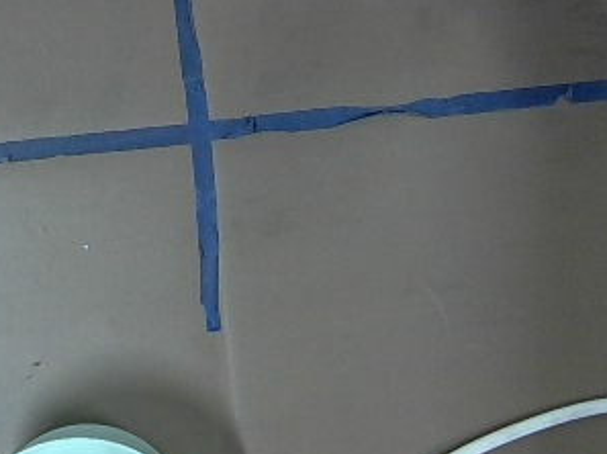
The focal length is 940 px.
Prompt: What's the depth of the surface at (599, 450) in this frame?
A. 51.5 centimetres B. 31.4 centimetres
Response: A

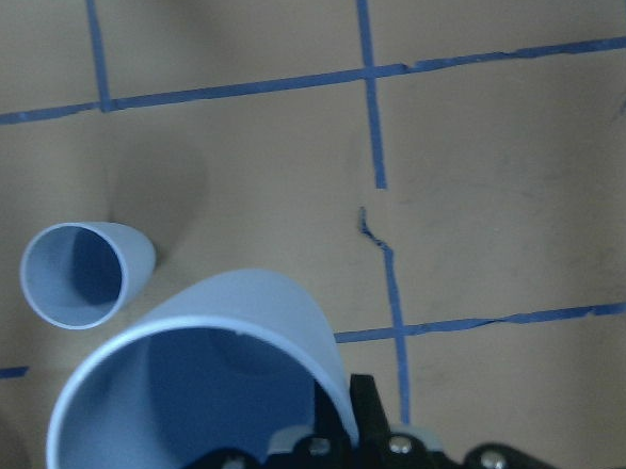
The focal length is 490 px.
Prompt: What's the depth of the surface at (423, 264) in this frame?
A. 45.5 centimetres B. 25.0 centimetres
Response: A

